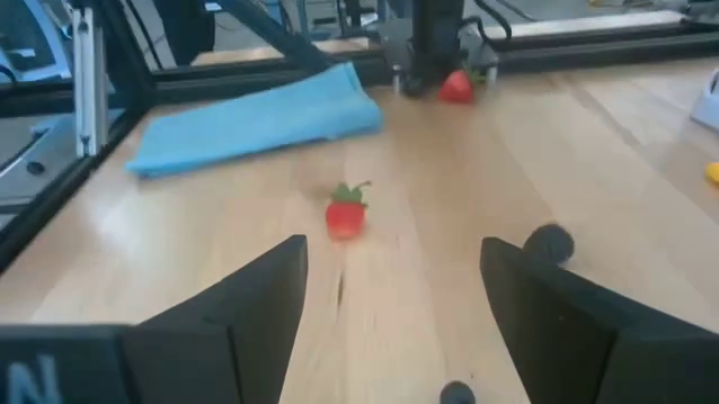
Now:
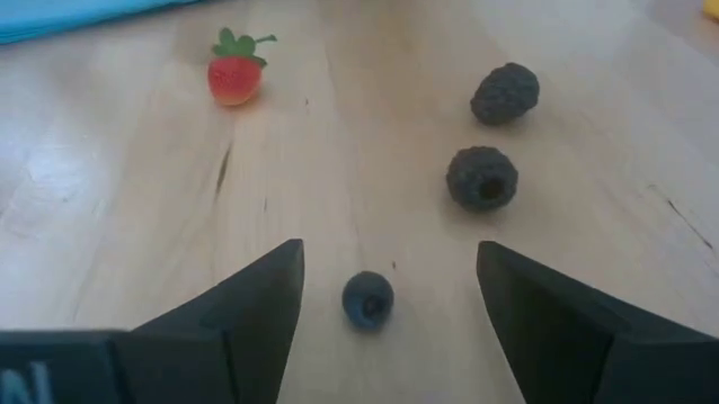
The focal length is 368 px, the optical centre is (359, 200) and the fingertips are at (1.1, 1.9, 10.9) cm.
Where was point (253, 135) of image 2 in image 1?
[360, 263]
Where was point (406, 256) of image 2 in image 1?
[481, 367]
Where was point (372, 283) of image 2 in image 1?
[461, 391]
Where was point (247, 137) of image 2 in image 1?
[356, 265]
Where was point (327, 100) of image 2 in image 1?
[413, 238]
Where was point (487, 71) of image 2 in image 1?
[533, 226]
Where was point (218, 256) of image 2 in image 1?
[343, 360]
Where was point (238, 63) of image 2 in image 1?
[349, 207]
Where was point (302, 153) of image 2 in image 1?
[398, 281]
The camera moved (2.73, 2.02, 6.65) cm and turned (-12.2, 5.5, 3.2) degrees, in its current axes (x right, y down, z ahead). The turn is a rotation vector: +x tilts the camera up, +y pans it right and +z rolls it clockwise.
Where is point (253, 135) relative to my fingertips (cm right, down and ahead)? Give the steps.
Match in image 1: (360, 263)
Lens distortion: small
Corrected for the turn = (360, 263) rotated by (12.2, -5.5, -3.2) degrees = (326, 185)
Disparity in x = 326 - 253 = 73 px
Pixels from centre = 326 - 359 = -33 px
Depth = (focal length * move right - pixels from centre * move ahead) / disparity = (368 * 2.73 - (-33) * 6.65) / 73 = (1004.64 - (-219.45)) / 73 = 1224.09 / 73 = 16.8 cm
Right of the camera = (x - centre x) * depth / focal length = (253 - 359) * 16.8 / 368 = -4.8 cm
Down from the camera = (y - centre y) * depth / focal length = (135 - 200) * 16.8 / 368 = -3.0 cm
From the fingertips = (right, down, depth) - fingertips = (-4.8, -3.0, 16.8) - (1.1, 1.9, 10.9) = (-5.9, -4.9, 5.9) cm
If I closed now, would that point be between the fingertips? no
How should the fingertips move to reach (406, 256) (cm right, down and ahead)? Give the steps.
Match in image 1: (481, 367)
Lens distortion: small
Corrected for the turn = (481, 367) rotated by (12.2, -5.5, -3.2) degrees = (442, 271)
Disparity in x = 442 - 406 = 36 px
Pixels from centre = 442 - 359 = 83 px
Depth = (focal length * move right - pixels from centre * move ahead) / disparity = (368 * 2.73 - 83 * 6.65) / 36 = (1004.64 - 551.95) / 36 = 452.69 / 36 = 12.6 cm
Right of the camera = (x - centre x) * depth / focal length = (406 - 359) * 12.6 / 368 = 1.6 cm
Down from the camera = (y - centre y) * depth / focal length = (256 - 200) * 12.6 / 368 = 1.9 cm
From the fingertips = (right, down, depth) - fingertips = (1.6, 1.9, 12.6) - (1.1, 1.9, 10.9) = (0.5, 0.0, 1.7) cm
If I closed now, would that point be between the fingertips? maybe
